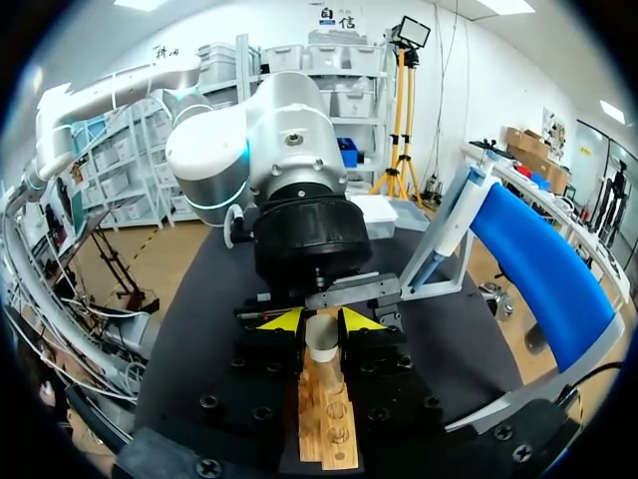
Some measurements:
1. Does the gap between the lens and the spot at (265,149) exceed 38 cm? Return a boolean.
false
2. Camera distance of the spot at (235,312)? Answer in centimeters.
14.9 cm
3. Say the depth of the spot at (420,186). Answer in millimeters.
2411 mm
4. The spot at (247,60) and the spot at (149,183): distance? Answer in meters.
1.848 m
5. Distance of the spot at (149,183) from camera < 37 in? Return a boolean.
false
